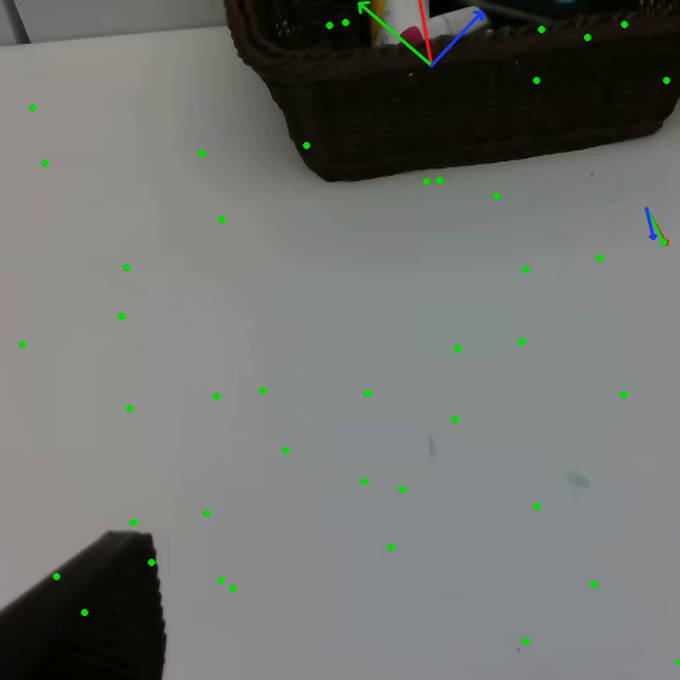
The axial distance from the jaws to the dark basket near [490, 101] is 16.5 in.
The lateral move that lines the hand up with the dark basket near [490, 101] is 1.4 in right.
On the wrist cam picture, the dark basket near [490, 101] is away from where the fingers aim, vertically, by 0.4 in up.
